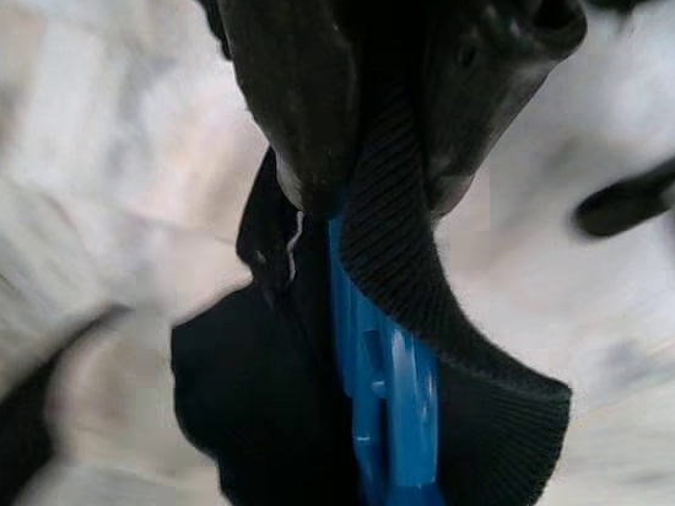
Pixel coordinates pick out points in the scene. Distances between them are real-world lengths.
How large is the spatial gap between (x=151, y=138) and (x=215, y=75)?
162mm

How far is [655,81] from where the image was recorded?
63.6 cm

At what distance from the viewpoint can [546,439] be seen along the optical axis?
0.315ft

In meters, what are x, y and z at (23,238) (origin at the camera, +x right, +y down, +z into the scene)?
(-0.609, -0.027, 0.937)

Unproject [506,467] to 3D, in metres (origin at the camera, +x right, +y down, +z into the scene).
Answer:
(0.034, 0.043, 0.098)

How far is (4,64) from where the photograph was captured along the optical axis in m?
0.856

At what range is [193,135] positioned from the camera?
2.661 ft

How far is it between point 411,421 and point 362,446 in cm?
2.2

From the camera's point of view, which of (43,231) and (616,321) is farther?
(43,231)

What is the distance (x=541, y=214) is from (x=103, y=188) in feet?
2.427

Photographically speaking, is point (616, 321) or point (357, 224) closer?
point (357, 224)

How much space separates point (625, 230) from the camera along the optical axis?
0.686 metres

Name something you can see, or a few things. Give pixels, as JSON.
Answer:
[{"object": "glossy blue plastic hanger", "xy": [388, 409]}]

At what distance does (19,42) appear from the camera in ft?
2.754

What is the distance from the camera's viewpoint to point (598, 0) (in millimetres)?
610

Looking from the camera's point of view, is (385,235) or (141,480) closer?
(385,235)

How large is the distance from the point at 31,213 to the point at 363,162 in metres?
1.038

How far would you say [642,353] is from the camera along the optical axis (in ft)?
2.458
